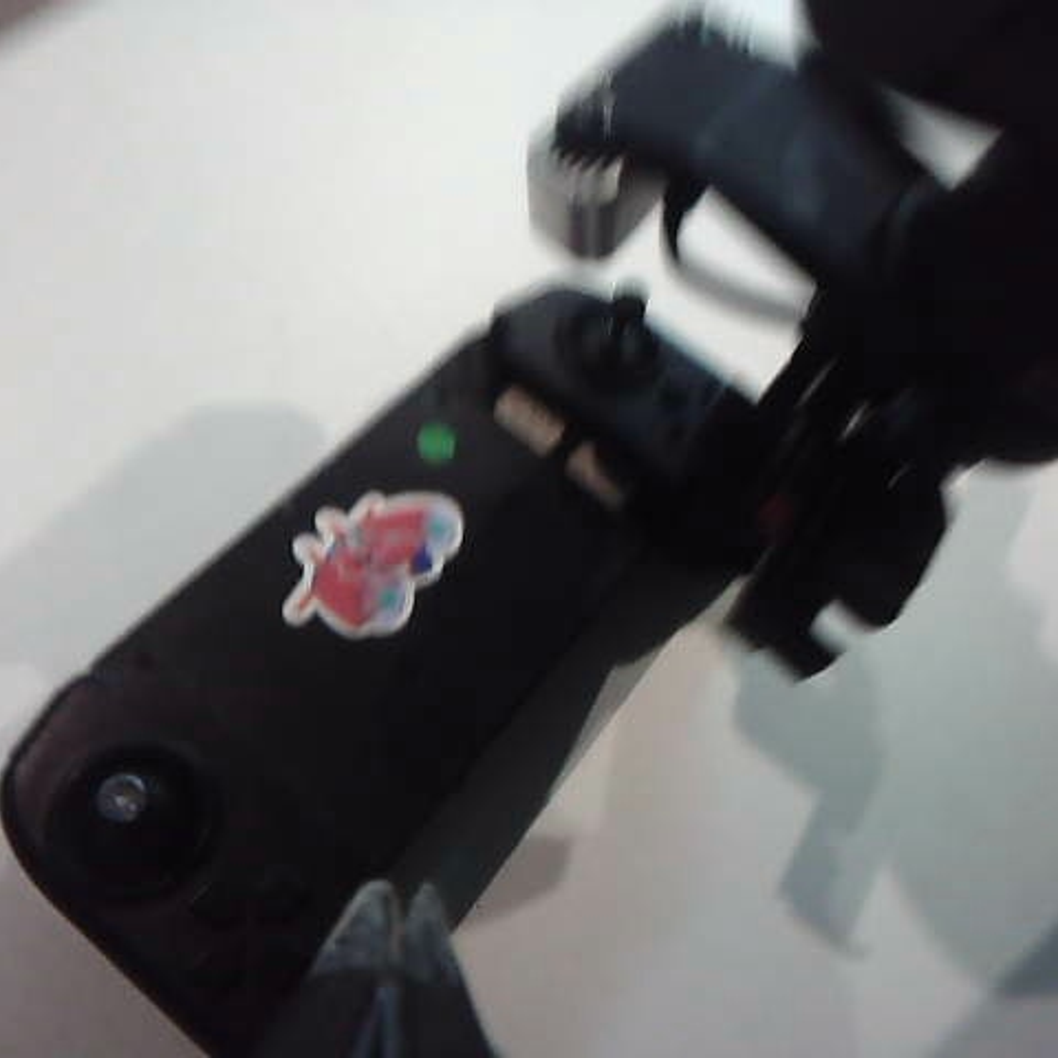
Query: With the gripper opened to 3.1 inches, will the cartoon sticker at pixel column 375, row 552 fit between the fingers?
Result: yes
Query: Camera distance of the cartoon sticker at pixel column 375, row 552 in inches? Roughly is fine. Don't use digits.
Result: ten inches
